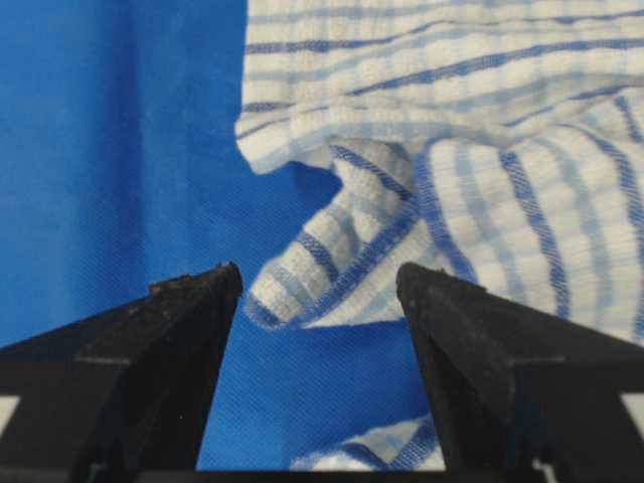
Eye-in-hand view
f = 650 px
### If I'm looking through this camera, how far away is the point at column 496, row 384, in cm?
9.2 cm.

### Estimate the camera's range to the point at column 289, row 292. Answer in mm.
196 mm.

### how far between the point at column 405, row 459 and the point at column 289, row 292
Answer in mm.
63 mm.

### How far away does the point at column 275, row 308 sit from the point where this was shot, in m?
0.195 m.

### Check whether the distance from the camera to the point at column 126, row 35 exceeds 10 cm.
Yes.

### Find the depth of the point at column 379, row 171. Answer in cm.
20.8 cm.

